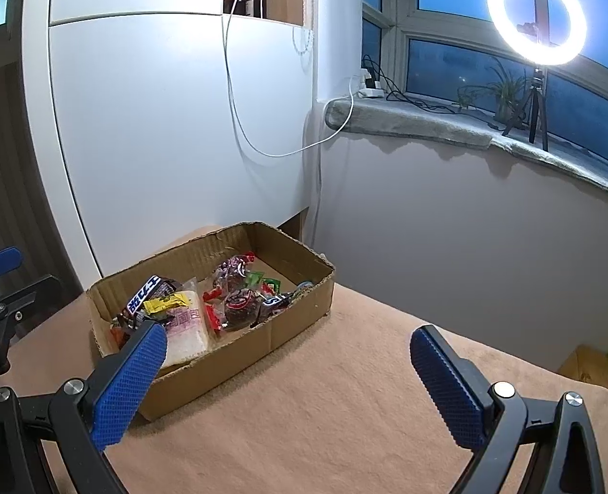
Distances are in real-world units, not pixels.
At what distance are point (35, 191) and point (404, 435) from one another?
20.42 inches

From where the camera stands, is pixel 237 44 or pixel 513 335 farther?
pixel 513 335

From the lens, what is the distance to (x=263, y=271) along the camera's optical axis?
1.342ft

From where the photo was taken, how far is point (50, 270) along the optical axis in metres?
0.39

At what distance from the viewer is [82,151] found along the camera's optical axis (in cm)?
30.1

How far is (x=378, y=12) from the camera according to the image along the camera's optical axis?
0.86 meters

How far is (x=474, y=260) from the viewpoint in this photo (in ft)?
2.20

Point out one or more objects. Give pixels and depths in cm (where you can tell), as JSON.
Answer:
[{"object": "lit ring light", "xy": [536, 14]}, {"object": "shallow cardboard box", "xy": [284, 336], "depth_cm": 30.6}, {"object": "spindly potted plant", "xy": [505, 92], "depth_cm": 83.2}, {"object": "bench", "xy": [332, 418], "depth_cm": 24.4}, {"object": "tall white cabinet", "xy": [169, 130], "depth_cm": 41.4}, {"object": "stone window sill", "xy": [419, 118]}]

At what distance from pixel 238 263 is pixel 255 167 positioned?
32.5 cm

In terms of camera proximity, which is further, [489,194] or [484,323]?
[484,323]

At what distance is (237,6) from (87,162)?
601mm

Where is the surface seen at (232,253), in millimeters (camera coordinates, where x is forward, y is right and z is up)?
(421, -102, -9)

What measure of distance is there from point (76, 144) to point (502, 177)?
0.79 meters

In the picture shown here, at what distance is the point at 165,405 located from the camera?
8.58 inches

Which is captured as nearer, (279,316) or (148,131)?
(279,316)

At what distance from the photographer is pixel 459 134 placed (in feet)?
1.85

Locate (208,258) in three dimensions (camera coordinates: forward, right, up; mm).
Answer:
(396, -131, -16)

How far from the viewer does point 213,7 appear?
371 millimetres
